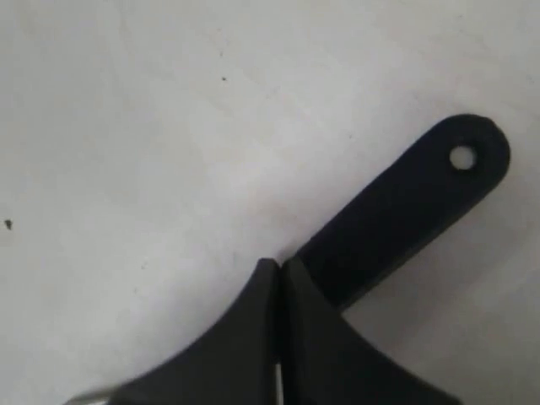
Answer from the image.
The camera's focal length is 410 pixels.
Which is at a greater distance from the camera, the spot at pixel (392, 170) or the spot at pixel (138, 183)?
the spot at pixel (138, 183)
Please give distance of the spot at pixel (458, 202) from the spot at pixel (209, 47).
9.4cm
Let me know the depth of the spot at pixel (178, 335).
14.0cm
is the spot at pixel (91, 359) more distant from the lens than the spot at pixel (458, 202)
yes
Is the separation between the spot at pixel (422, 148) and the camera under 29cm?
yes
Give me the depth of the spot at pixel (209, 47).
14.3cm
